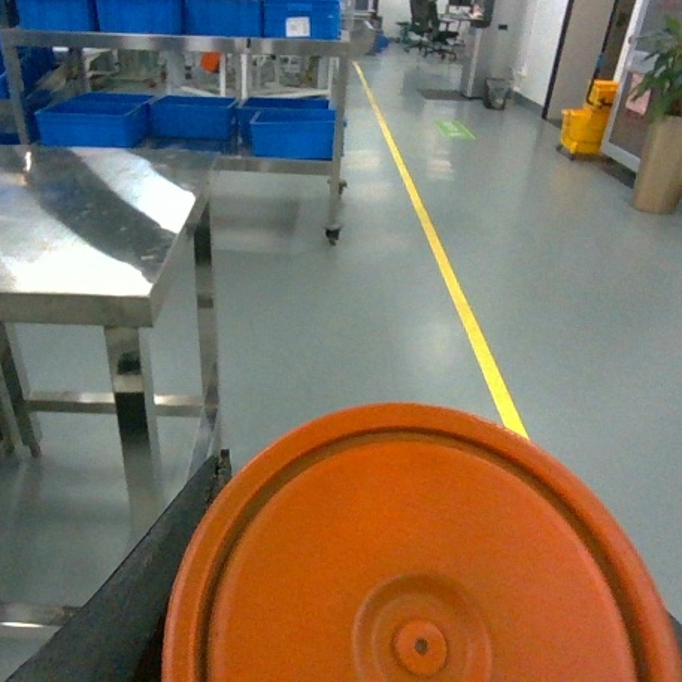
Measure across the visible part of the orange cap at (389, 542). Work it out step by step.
Real size ≈ 4.8 cm
Edge pixels: (190, 542), (630, 542)
Apparent size = 630 - 190 = 440 px
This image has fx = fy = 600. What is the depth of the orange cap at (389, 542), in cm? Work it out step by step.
Distance from the camera = focal length × real size / apparent size = 600 × 4.8 / 440 = 6.5 cm
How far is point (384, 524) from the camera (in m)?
0.066
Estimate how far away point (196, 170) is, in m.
1.052
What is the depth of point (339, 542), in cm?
6.6
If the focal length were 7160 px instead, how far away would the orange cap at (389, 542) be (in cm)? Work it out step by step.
Distance from the camera = focal length × real size / apparent size = 7160 × 4.8 / 440 = 78.1 cm
